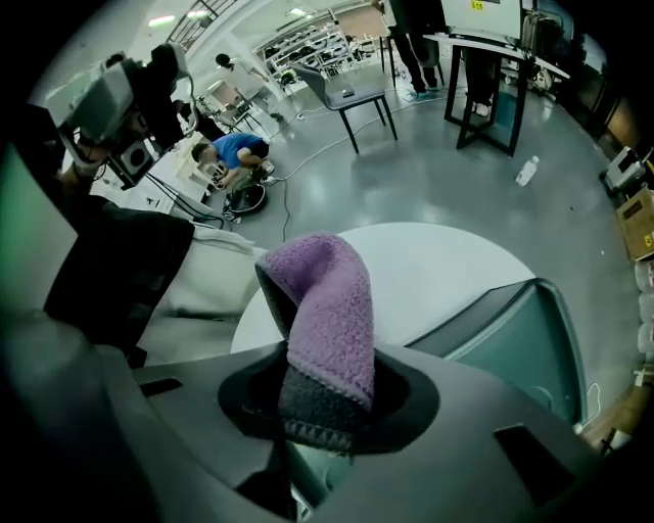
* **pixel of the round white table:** (x=439, y=266)
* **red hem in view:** no
